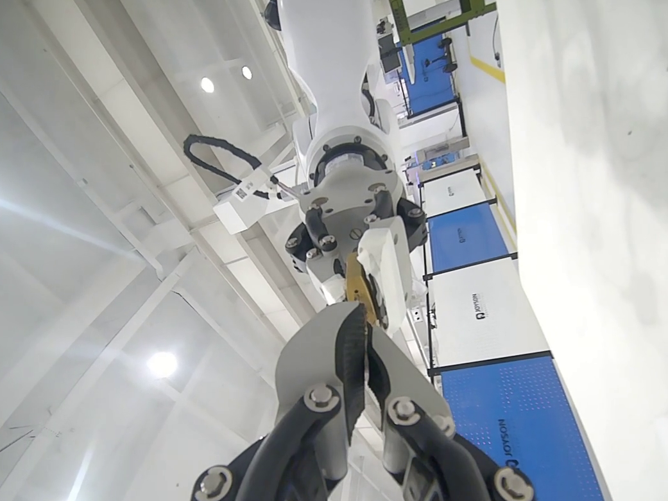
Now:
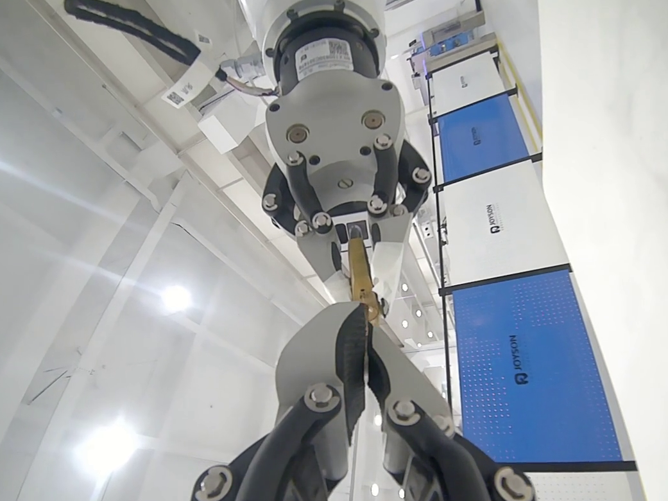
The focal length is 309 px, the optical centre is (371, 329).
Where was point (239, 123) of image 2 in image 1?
[250, 210]
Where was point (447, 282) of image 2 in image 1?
[436, 364]
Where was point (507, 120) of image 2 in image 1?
[489, 223]
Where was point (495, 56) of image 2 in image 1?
[477, 173]
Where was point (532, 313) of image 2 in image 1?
[519, 397]
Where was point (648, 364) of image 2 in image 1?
[625, 433]
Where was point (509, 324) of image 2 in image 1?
[497, 408]
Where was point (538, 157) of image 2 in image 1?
[516, 254]
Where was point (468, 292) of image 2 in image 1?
[456, 374]
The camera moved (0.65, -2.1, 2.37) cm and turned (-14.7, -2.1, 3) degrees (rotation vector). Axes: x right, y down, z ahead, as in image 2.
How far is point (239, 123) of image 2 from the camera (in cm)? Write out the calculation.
In image 1: (250, 210)
Lens distortion: too large to triangulate
Estimated depth ~ 382.4 cm
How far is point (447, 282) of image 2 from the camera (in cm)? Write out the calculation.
In image 1: (436, 364)
Lens distortion: small
With the camera's turn undone = (436, 364) rotated by (14.7, 2.1, -3) degrees = (448, 280)
Shift in y = 280 - 282 = -2 px, too small to triangulate
Estimated depth ~ 288.7 cm
